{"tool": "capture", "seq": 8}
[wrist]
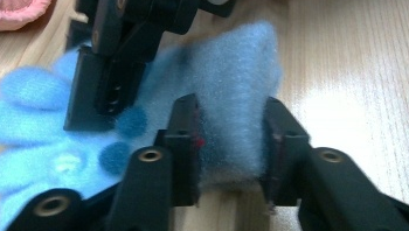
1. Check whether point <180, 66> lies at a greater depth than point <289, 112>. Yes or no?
yes
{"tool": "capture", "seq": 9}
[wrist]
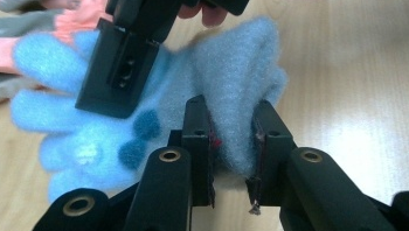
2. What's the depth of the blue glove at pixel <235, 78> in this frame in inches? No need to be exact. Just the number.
3
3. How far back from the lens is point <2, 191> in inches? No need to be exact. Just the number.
8
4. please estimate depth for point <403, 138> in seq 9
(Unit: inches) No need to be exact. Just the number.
7
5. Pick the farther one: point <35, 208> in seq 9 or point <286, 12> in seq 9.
point <286, 12> in seq 9
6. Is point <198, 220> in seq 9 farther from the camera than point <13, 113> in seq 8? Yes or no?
yes
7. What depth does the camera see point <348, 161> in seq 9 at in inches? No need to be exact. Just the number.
7
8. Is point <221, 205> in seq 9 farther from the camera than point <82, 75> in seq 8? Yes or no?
yes
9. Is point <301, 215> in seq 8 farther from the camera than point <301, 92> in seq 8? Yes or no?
no
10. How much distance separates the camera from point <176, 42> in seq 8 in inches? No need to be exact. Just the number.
6
